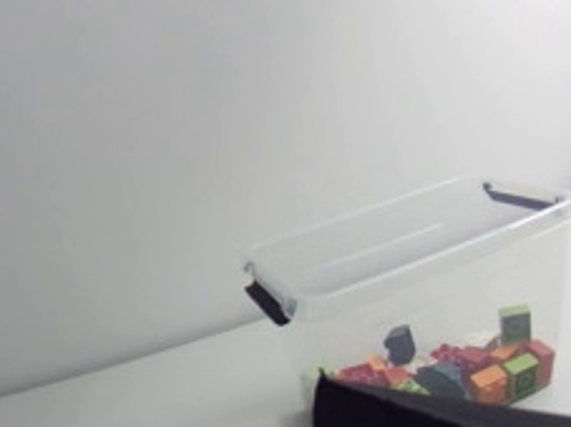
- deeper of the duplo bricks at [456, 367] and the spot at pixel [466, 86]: The spot at pixel [466, 86]
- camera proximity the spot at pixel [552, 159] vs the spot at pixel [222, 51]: The spot at pixel [222, 51]
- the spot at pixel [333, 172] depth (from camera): 85cm
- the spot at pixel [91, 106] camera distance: 72cm
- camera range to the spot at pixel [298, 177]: 83cm
